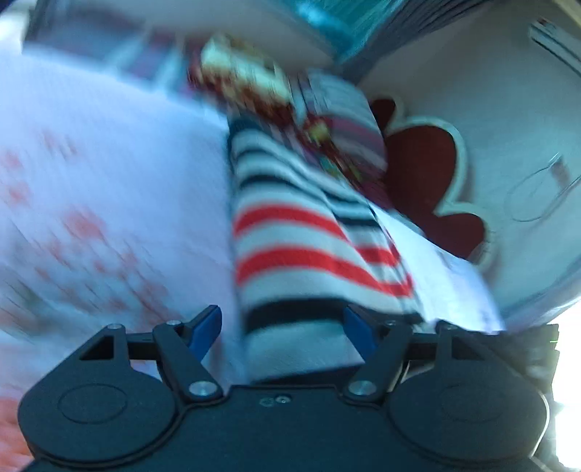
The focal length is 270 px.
the camera and the dark red headboard at pixel (425, 174) more than 0.7 m apart?
yes
Pixel (302, 139) and pixel (195, 367): which is further from the camera?
Pixel (302, 139) is deeper.
How far away does the folded blanket at pixel (247, 76) sit from the point where this was shot?
The camera is 0.92 m from the folded blanket at pixel (247, 76).
So how far is the bed sheet at pixel (109, 189) from pixel (155, 278)?
0.07 m or so.
In this image, is the striped pillow at pixel (341, 116) over 3 m away from the camera?
no
